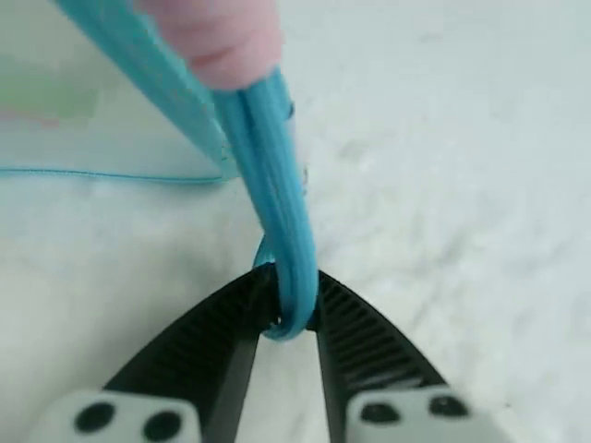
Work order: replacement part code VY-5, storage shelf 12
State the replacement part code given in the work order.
VY-5
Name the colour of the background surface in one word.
White
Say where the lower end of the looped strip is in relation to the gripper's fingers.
between the fingertips
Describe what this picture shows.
A robot gripper with black fingers is at the looped end of a blue strap-like strip, with something pink at the top and a pale surface behind.
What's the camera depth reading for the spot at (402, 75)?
20.6 cm.
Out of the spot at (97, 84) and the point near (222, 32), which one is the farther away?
The spot at (97, 84).
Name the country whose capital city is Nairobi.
Nairobi is the capital of Kenya.
